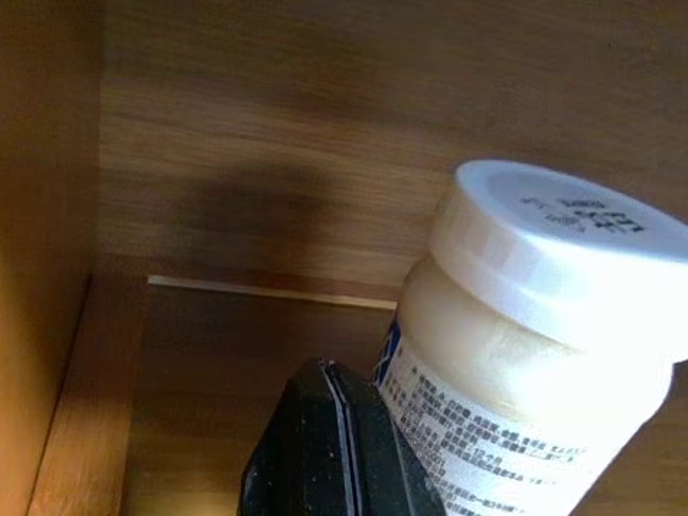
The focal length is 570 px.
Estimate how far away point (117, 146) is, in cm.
21.5
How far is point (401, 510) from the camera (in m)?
0.071
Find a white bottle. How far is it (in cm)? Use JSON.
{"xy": [557, 299], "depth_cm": 8.8}
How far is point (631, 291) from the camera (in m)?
0.086
